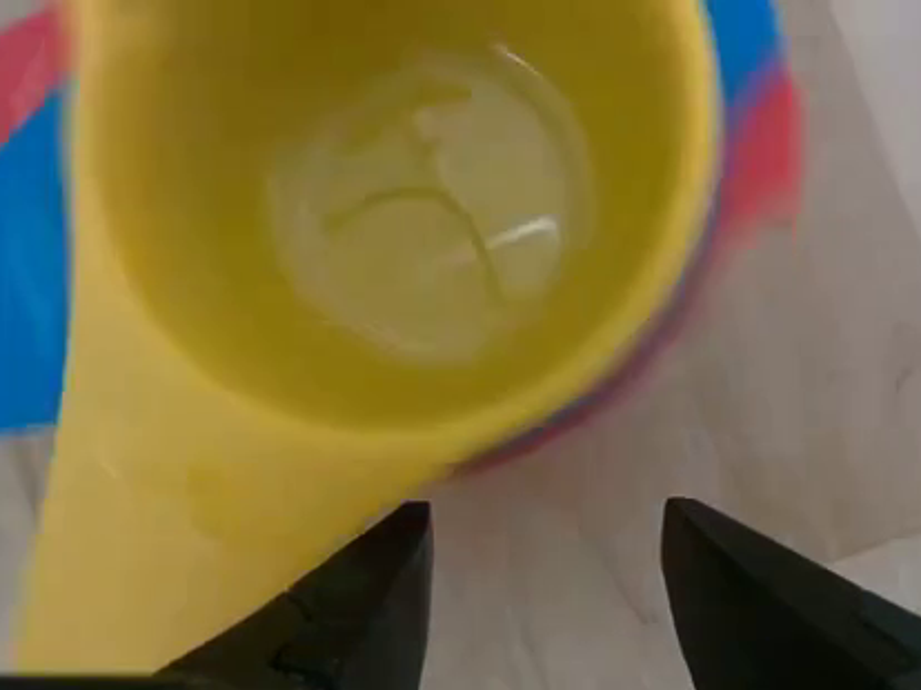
- the yellow measuring cup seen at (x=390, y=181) depth along approach from the jaw tips: 0.035 meters.
- wrist frame vert delta from the gripper axis to the yellow measuring cup: Up: 0.048 meters.
- the yellow measuring cup side relative to gripper (left/right): Left.
